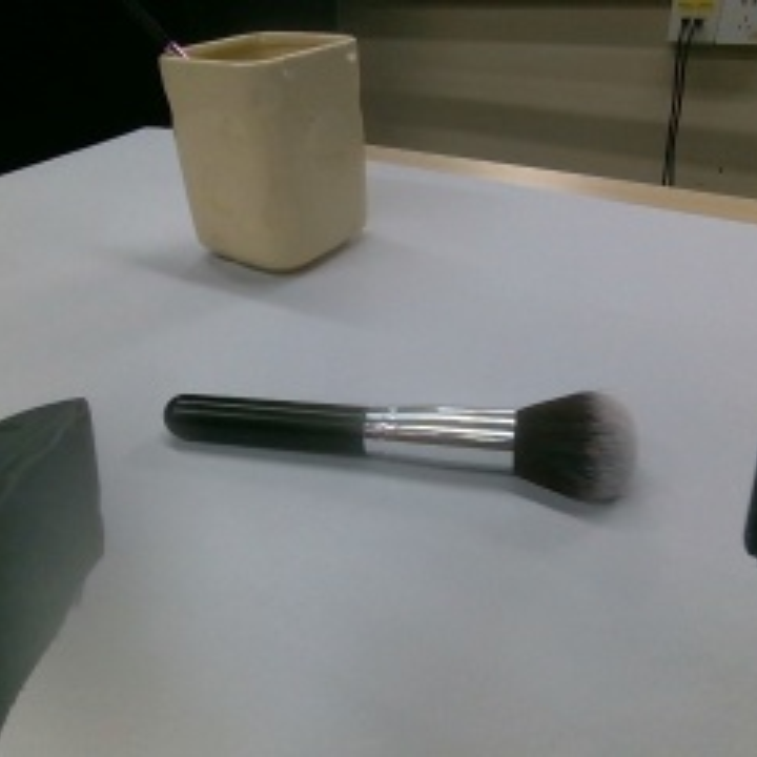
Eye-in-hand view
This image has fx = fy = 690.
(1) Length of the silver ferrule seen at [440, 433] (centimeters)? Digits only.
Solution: 5.0
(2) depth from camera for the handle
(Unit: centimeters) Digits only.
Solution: 24.2
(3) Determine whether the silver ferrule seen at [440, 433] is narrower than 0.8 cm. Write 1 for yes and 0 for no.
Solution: 0
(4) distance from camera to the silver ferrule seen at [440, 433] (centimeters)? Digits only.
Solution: 23.0
